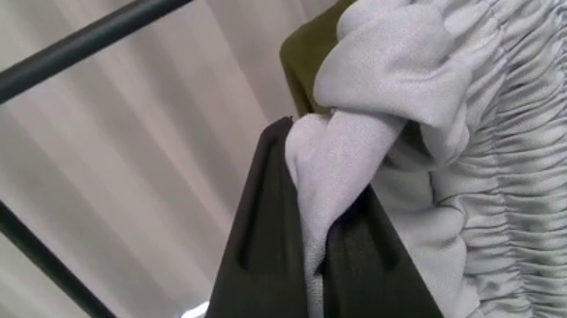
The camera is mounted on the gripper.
[request] For this image, is the camera closer to point x=95, y=138 or not, when compared with point x=133, y=248? Return JSON.
[reply] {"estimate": true}
[request] nearer the camera? point x=41, y=14 or point x=158, y=200
Return JSON.
[reply] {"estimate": "point x=41, y=14"}
[request] How much distance separates the camera from point x=13, y=200 in feet? No need to be exact. Return JSON.
[reply] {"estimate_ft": 4}
[request] Estimate the distance between the camera and point x=186, y=197. In feet, please. No need to be exact. Return JSON.
[reply] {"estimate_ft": 4}
